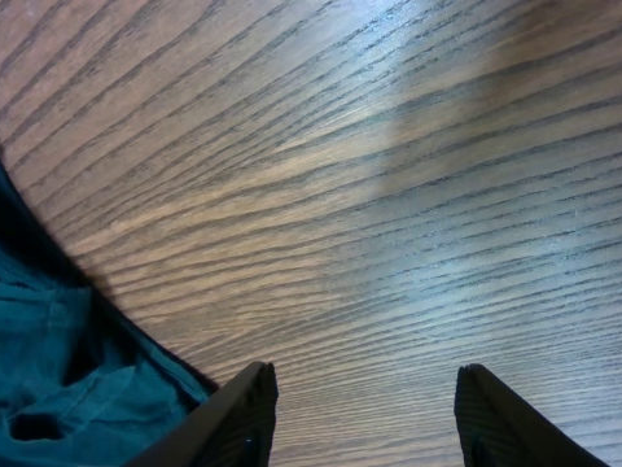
Along where the gripper points, the separation between its tips and the cloth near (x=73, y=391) is 11 cm.
To bring the tool in line with the cloth, nudge it left.
